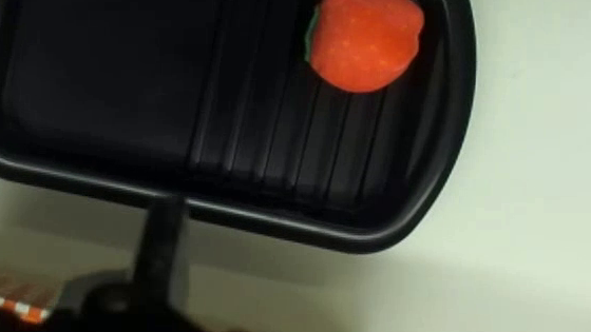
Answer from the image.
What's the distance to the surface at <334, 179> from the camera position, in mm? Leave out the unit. 415
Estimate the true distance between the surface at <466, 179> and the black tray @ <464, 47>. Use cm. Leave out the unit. 7.8
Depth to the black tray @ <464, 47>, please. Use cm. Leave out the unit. 38.4
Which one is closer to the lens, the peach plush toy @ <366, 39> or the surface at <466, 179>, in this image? peach plush toy @ <366, 39>
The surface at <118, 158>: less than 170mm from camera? Nope
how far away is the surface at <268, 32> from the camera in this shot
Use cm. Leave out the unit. 40.2
